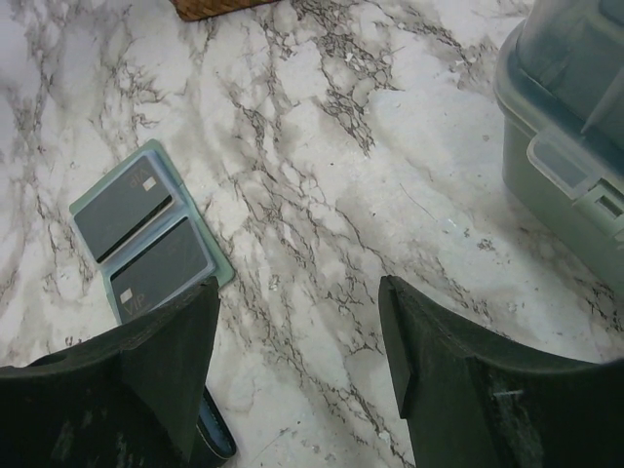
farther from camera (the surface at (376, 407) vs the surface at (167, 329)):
the surface at (376, 407)
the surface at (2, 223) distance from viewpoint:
39.0 cm
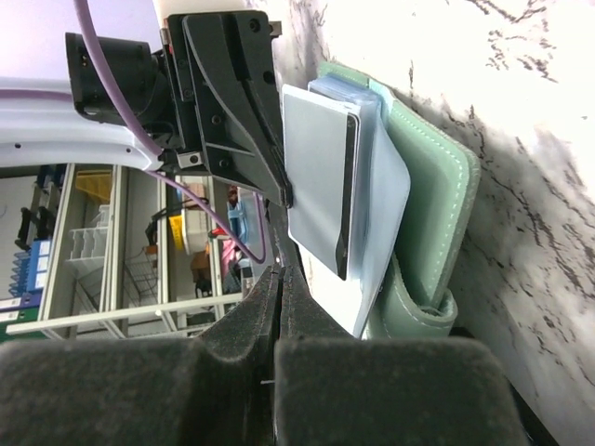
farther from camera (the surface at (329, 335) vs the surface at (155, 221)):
the surface at (155, 221)
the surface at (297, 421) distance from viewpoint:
2.9 cm
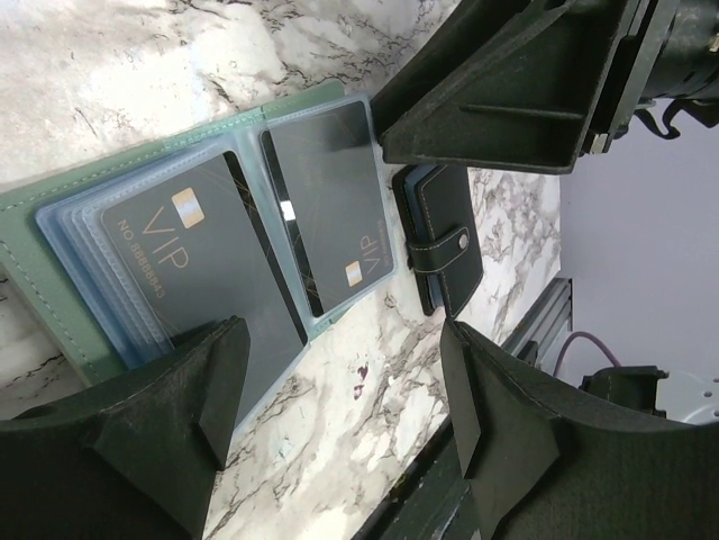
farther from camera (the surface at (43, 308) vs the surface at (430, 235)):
the surface at (430, 235)
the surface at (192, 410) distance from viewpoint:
10.2 cm
